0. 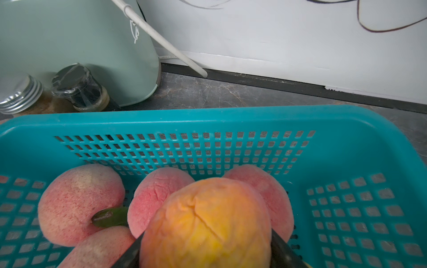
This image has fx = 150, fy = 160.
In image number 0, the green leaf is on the left.
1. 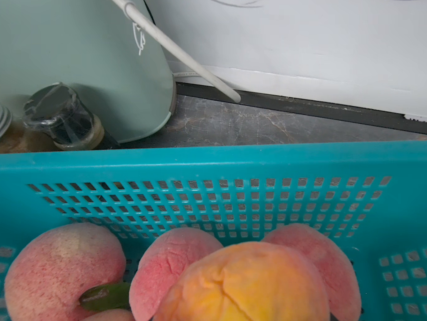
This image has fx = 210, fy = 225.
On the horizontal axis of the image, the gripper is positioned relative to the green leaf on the right.
